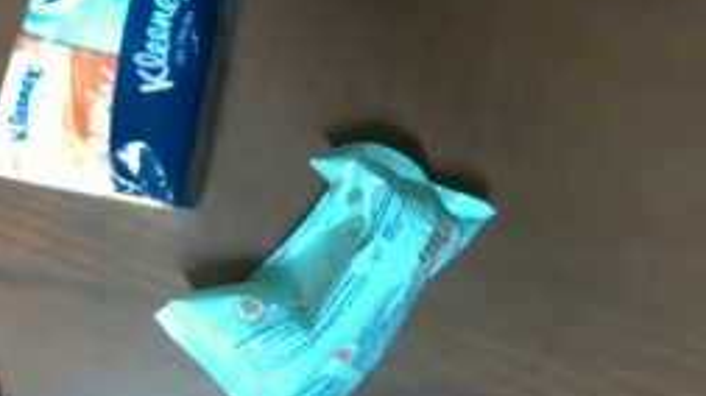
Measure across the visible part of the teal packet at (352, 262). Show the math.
Real size ≈ 11.4 cm
Endpoints: (225, 389), (431, 184)
Size in the image = √((431 − 225)² + (389 − 184)²) = 291 px
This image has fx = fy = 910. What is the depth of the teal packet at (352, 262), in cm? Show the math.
Distance from the camera = focal length × real size ÷ size in the image = 910 × 11.4 ÷ 291 = 35.6 cm
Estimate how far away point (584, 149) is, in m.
0.382
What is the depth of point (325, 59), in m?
0.388
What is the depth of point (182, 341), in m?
0.353
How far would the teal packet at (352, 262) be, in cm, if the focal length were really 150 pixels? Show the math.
Distance from the camera = focal length × real size ÷ size in the image = 150 × 11.4 ÷ 291 = 5.9 cm
